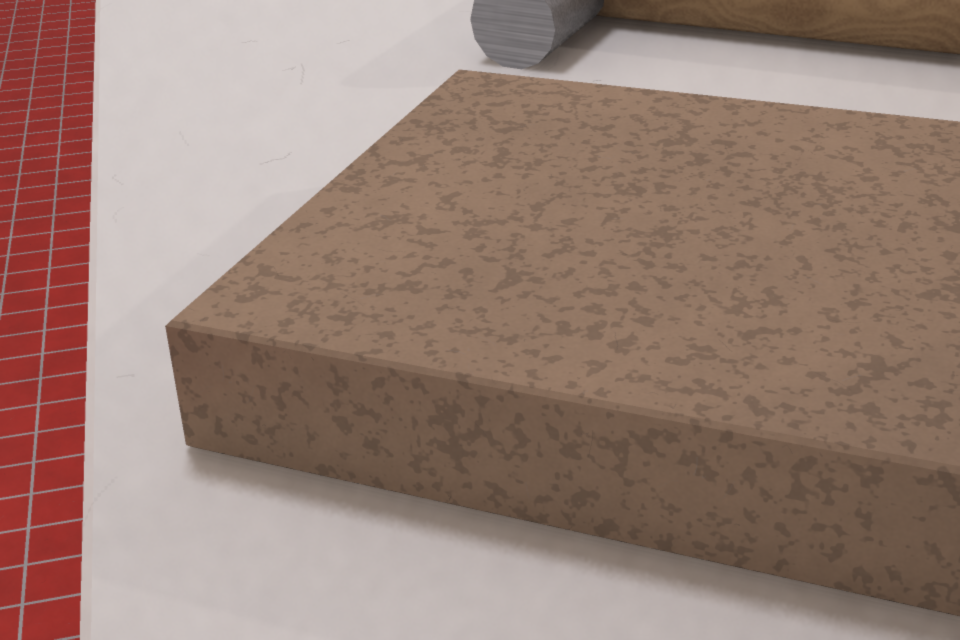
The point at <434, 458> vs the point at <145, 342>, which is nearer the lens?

point at <434, 458>

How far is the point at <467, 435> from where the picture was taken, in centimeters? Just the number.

20.9

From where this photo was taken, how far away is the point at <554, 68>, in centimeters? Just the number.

39.6

